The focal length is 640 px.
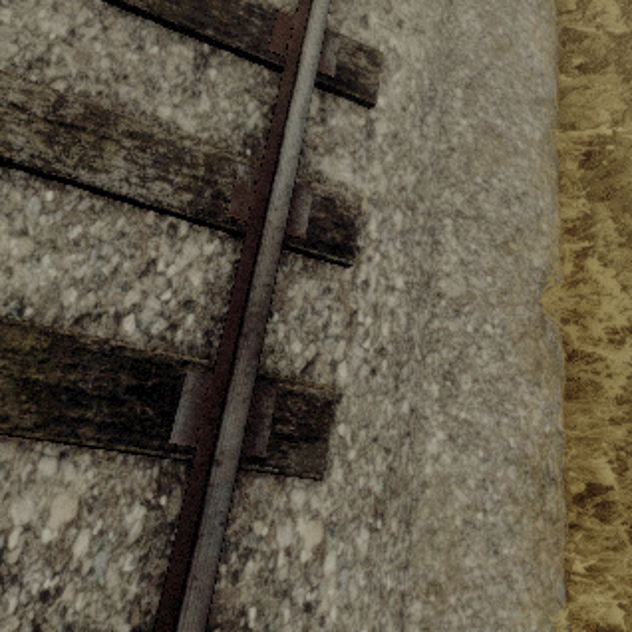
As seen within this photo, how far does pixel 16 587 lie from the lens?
251cm

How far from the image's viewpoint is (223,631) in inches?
107

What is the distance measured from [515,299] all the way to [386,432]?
4.19 feet

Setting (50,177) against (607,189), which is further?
(607,189)

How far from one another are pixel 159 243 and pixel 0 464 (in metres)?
0.99

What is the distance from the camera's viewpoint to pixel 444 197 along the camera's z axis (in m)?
3.79

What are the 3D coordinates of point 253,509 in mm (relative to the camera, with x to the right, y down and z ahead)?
(-224, 756, 2844)

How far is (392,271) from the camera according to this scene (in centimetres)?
338

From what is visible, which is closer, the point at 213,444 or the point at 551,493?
the point at 213,444

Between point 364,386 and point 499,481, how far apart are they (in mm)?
1002

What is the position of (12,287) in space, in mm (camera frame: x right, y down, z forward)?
(-1140, -142, 2675)

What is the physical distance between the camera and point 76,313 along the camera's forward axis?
274 cm

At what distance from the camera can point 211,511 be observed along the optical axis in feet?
8.39

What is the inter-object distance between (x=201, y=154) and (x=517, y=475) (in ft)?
7.84

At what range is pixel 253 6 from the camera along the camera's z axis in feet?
10.8

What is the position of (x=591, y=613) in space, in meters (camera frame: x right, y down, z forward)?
(1.55, 1.61, 3.67)

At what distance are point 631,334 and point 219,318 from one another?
11.1 ft

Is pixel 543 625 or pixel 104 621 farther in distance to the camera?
pixel 543 625

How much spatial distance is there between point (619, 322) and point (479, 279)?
90 centimetres

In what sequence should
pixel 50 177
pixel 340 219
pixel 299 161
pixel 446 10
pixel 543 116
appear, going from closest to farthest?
pixel 50 177 < pixel 299 161 < pixel 340 219 < pixel 446 10 < pixel 543 116

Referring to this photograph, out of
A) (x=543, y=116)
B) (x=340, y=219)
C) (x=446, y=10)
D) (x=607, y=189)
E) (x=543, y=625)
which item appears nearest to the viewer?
(x=340, y=219)

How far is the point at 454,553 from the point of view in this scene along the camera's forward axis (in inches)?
131

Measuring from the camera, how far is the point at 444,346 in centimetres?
355
